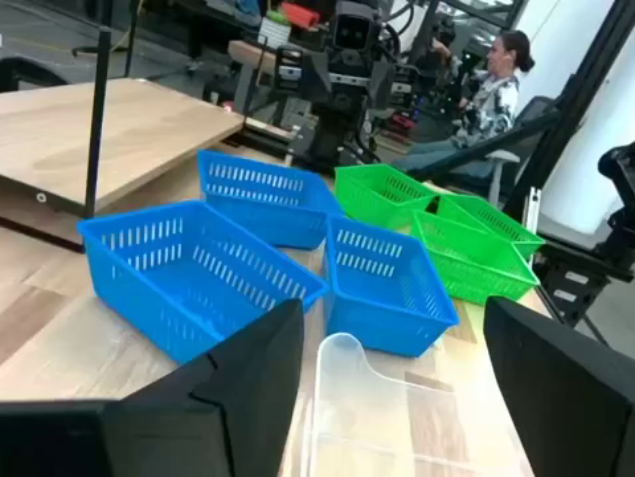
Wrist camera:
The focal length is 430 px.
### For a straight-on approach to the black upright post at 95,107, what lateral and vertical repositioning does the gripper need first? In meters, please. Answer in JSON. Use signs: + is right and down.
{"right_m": -0.20, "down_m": -0.04}

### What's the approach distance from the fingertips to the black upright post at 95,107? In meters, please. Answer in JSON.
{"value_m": 0.22}

